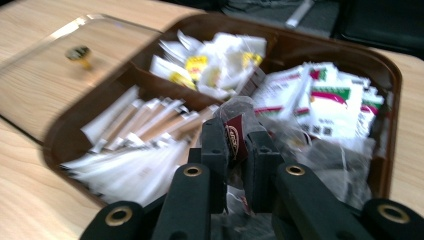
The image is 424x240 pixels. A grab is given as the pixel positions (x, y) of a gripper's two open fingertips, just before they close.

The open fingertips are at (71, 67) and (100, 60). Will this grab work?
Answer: Yes

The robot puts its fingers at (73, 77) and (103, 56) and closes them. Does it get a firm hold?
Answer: Yes

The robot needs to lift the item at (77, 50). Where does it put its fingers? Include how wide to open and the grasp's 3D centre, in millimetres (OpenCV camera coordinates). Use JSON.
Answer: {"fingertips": [[68, 73], [102, 57]], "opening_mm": 53, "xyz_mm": [-191, -83, 329]}

